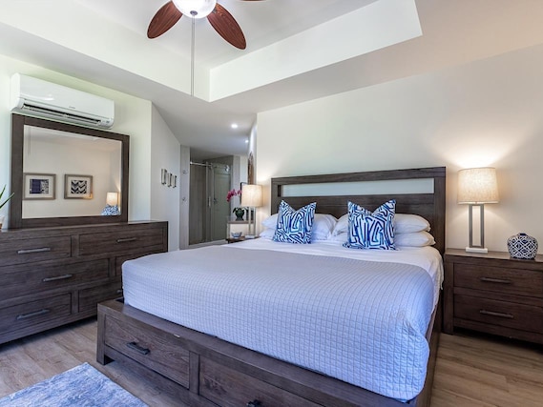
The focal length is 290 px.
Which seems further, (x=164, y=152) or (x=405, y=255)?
(x=164, y=152)

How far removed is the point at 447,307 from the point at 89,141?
3.79 metres

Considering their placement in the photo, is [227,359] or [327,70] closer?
[227,359]

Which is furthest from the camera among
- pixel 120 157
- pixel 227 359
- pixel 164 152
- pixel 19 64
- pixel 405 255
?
pixel 164 152

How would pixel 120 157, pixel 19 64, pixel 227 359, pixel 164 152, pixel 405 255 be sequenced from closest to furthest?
1. pixel 227 359
2. pixel 405 255
3. pixel 19 64
4. pixel 120 157
5. pixel 164 152

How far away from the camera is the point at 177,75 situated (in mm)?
3187

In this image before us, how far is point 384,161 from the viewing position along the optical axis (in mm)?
3132

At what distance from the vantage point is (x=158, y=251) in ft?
10.6

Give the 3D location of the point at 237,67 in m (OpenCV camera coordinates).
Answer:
(-0.39, -1.56, 3.30)

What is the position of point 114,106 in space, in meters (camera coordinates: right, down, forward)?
(-1.70, -1.05, 3.12)

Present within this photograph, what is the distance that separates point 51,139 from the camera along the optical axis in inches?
110

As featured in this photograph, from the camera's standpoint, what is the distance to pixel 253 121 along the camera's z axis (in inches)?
179

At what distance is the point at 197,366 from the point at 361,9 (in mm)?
2842

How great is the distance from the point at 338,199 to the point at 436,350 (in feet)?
5.66

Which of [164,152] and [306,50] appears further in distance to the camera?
[164,152]

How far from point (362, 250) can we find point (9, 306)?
276cm

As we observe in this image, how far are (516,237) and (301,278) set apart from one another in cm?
192

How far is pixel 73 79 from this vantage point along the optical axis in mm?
2920

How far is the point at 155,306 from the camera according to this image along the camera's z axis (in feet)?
5.59

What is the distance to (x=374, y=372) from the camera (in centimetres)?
103

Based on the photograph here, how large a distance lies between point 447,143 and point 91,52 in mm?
3351

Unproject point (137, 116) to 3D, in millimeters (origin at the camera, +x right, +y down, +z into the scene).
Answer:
(-1638, -1065, 3544)

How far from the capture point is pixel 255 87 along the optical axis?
10.3 feet
